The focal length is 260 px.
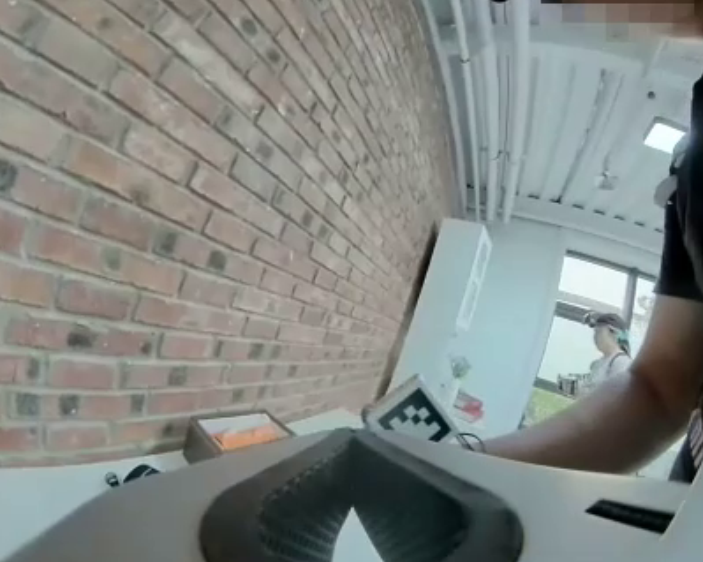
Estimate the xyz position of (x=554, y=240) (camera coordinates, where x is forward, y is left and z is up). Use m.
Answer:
(2.543, -2.243, 0.475)

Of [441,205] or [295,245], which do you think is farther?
[441,205]

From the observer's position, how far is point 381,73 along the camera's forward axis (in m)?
0.794

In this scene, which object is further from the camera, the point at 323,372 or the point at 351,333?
the point at 351,333

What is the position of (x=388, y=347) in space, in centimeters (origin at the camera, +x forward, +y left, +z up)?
(157.1, -22.5, -40.6)

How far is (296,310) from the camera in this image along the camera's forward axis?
0.732m

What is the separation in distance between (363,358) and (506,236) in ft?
7.832

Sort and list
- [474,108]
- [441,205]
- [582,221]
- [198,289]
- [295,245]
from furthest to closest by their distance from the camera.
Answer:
1. [582,221]
2. [441,205]
3. [474,108]
4. [295,245]
5. [198,289]

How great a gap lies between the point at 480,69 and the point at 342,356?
1.697m

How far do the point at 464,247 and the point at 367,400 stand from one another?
1.120 meters

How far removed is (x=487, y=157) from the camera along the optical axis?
1.839m

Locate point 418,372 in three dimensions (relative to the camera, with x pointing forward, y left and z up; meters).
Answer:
(1.524, -0.406, -0.552)

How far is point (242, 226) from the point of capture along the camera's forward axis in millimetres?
514

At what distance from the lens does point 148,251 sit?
0.364m

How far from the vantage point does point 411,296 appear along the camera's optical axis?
5.586 ft

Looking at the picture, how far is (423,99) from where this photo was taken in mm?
1156

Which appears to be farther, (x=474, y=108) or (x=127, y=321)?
(x=474, y=108)

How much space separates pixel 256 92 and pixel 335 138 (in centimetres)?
28.1

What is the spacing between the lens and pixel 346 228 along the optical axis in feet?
2.803

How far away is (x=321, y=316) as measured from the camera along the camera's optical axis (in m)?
0.851

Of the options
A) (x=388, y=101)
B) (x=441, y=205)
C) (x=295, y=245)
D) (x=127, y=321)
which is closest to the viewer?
(x=127, y=321)

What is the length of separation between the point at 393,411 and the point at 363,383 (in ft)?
3.997

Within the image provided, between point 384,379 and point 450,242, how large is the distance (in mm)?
983
